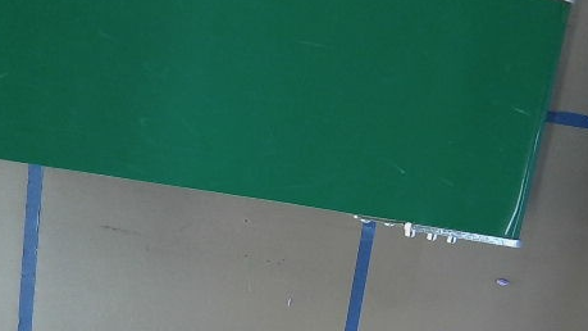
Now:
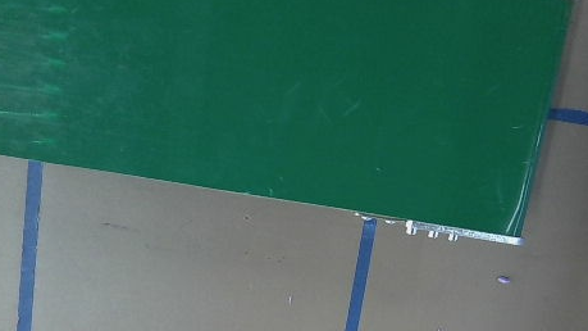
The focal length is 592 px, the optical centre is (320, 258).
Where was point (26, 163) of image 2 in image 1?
[26, 167]
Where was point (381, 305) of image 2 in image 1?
[380, 308]
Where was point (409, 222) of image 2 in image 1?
[407, 225]
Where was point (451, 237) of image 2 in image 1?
[450, 240]
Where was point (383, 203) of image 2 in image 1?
[383, 206]
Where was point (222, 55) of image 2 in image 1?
[221, 59]
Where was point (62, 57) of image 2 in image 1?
[62, 61]
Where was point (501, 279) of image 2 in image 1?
[500, 281]
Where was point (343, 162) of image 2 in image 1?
[342, 165]
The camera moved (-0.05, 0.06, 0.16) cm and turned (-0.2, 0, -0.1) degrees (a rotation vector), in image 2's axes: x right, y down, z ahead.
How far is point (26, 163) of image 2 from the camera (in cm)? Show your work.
In image 1: (26, 167)
Lens distortion: small
With the camera's turn undone = (26, 167) rotated by (0.2, 0, 0.1) degrees = (26, 164)
Shift in y = 164 - 163 = 1 px, too small to triangulate
Depth ~ 41.7 cm
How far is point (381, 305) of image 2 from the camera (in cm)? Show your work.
In image 1: (380, 308)
Lens distortion: small
With the camera's turn undone = (380, 308) rotated by (0.2, 0, 0.1) degrees = (380, 306)
Shift in x = 380 - 381 = -1 px, too small to triangulate
Depth ~ 46.2 cm
